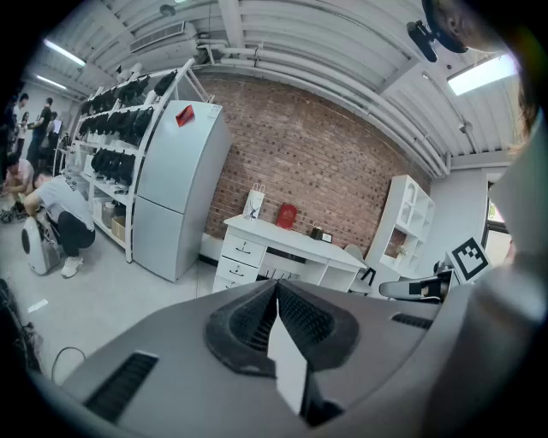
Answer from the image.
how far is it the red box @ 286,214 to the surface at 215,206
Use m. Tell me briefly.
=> Approximately 0.80 m.
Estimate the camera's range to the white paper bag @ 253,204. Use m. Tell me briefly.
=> Depth: 1.26 m.
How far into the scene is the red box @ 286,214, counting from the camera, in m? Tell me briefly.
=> 1.35 m, roughly.
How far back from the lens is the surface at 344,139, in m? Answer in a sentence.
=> It's 1.36 m away.
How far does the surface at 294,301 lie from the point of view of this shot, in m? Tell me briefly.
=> 0.08 m.
